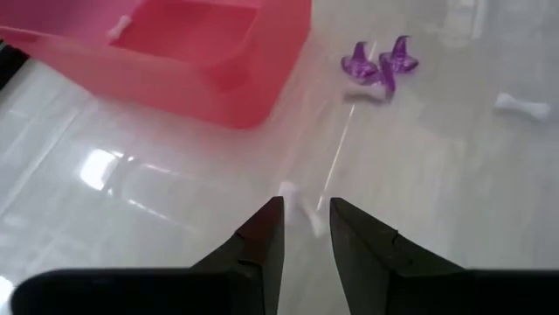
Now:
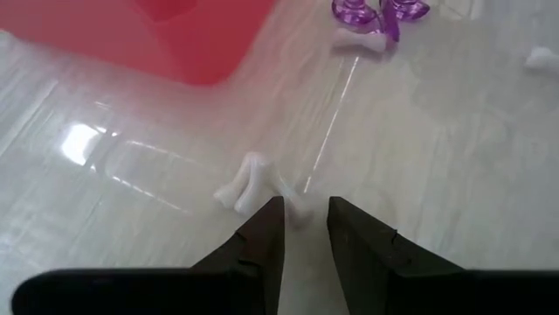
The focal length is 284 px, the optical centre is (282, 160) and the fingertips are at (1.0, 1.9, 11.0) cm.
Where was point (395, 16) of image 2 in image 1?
[391, 69]
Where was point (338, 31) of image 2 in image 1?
[347, 83]
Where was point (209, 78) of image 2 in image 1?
[248, 124]
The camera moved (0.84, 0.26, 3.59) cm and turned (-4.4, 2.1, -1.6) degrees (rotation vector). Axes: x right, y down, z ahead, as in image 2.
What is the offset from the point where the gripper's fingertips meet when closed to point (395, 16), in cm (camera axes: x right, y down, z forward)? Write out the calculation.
Same point in image 1: (391, 69)
Lens distortion: small
Corrected for the turn = (391, 69) rotated by (4.4, -2.1, 1.6) degrees = (385, 49)
Disparity in y = 49 - 16 = 33 px
Pixels from centre = 49 - 160 = -111 px
Depth = (focal length * move down - pixels from centre * move ahead) / disparity = (284 * 0.26 - (-111) * 3.59) / 33 = (73.84 - (-398.49)) / 33 = 472.33 / 33 = 14.3 cm
Right of the camera = (x - centre x) * depth / focal length = (395 - 282) * 14.3 / 284 = 5.7 cm
Down from the camera = (y - centre y) * depth / focal length = (16 - 160) * 14.3 / 284 = -7.3 cm
From the fingertips = (right, down, depth) - fingertips = (5.7, -7.3, 14.3) - (1.0, 1.9, 11.0) = (4.7, -9.2, 3.3) cm
Is that point where the fingertips would close? no
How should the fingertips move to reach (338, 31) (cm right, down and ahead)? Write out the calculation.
Same point in image 1: (347, 83)
Lens distortion: small
Corrected for the turn = (347, 83) rotated by (4.4, -2.1, 1.6) degrees = (340, 62)
Disparity in y = 62 - 31 = 31 px
Pixels from centre = 62 - 160 = -98 px
Depth = (focal length * move down - pixels from centre * move ahead) / disparity = (284 * 0.26 - (-98) * 3.59) / 31 = (73.84 - (-351.82)) / 31 = 425.66 / 31 = 13.7 cm
Right of the camera = (x - centre x) * depth / focal length = (338 - 282) * 13.7 / 284 = 2.7 cm
Down from the camera = (y - centre y) * depth / focal length = (31 - 160) * 13.7 / 284 = -6.2 cm
From the fingertips = (right, down, depth) - fingertips = (2.7, -6.2, 13.7) - (1.0, 1.9, 11.0) = (1.7, -8.1, 2.7) cm
Is that point where the fingertips would close? no
